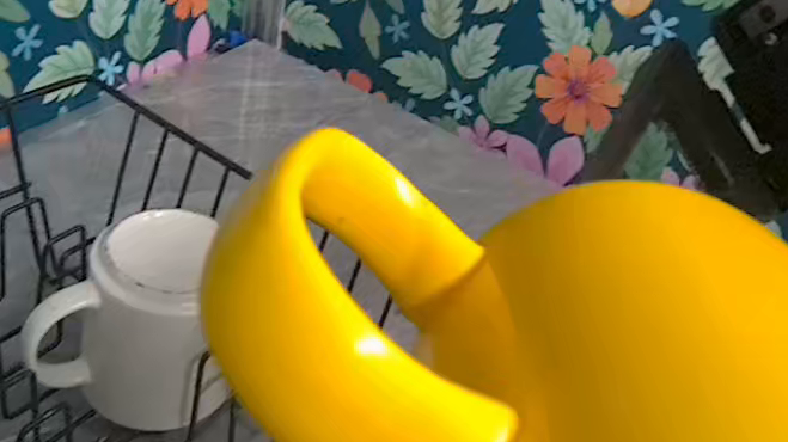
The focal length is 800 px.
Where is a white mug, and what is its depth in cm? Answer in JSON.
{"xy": [146, 266], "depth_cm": 40.2}
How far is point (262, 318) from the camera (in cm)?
7.7
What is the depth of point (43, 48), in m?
0.674
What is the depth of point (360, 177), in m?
0.098
